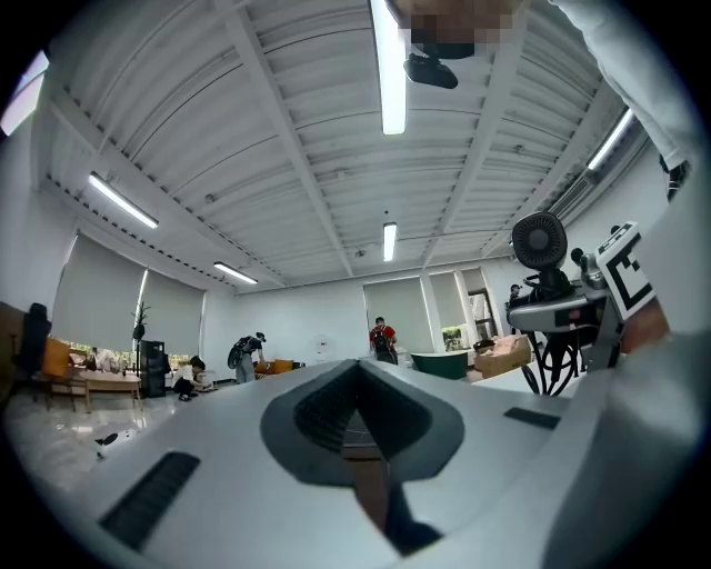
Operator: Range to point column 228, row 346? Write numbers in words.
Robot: three hundred ninety centimetres
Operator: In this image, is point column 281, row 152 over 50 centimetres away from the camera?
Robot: yes
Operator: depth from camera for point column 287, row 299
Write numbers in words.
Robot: four hundred thirty-two centimetres
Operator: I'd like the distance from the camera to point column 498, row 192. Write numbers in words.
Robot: one hundred ninety-four centimetres
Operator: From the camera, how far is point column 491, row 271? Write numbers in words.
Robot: three hundred eighty-eight centimetres
